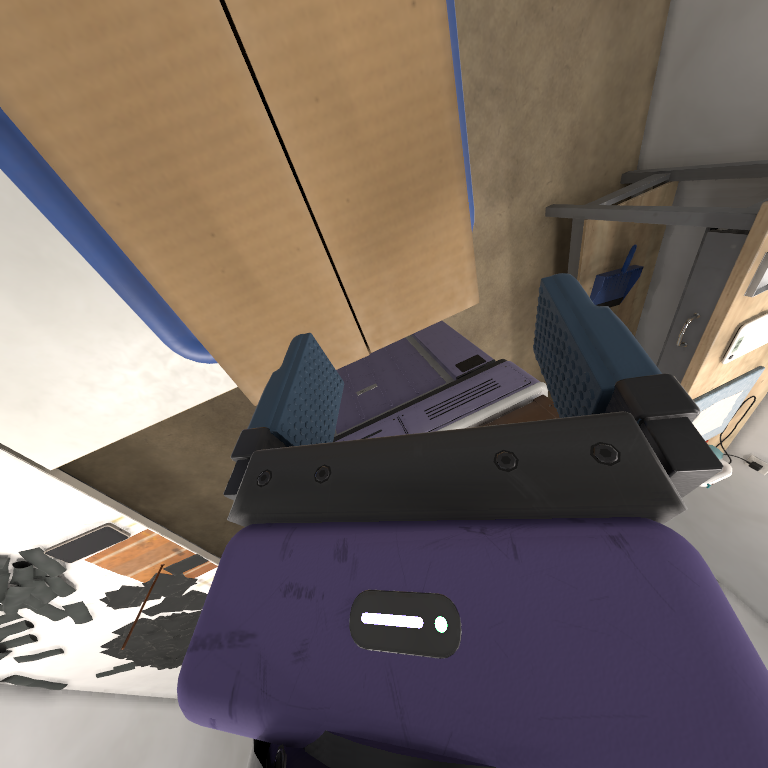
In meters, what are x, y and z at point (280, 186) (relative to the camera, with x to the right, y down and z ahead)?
(-0.053, -0.101, 0.143)

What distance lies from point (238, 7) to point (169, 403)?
2.201 feet

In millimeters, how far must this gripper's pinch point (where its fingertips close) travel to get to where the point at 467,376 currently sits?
655

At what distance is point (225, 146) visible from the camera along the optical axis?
13.0 centimetres

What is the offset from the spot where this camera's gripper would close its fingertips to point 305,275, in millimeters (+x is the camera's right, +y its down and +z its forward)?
(-65, -46, 40)

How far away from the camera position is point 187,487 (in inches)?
65.57

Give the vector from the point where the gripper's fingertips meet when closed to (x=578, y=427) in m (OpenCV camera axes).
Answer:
(0.023, 0.029, -0.071)

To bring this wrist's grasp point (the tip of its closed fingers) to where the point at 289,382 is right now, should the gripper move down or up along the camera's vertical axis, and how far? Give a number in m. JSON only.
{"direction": "down", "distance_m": 0.019}

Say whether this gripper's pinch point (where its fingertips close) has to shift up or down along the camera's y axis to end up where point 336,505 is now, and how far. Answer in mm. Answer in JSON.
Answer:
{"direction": "down", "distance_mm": 48}

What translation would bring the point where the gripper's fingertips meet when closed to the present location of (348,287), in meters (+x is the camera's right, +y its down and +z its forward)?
(-0.040, -0.043, 0.052)

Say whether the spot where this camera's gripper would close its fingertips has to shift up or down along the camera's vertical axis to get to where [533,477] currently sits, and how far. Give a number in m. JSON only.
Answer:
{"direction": "down", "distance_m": 0.038}

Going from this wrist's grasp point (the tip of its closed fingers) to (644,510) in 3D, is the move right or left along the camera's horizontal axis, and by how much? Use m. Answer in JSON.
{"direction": "right", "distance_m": 0.026}

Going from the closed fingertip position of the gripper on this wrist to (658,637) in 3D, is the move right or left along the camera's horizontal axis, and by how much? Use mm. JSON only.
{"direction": "right", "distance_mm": 19}

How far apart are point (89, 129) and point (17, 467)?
0.842 metres

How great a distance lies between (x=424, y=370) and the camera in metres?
0.859

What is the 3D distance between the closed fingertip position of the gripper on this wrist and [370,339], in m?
0.083

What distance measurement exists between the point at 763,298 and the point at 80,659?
2632 mm

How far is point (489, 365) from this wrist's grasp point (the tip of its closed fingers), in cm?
68.3

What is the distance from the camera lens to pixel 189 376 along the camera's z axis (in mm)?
590

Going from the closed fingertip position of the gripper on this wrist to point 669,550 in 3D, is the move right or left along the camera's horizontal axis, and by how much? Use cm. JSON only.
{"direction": "right", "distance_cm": 2.6}
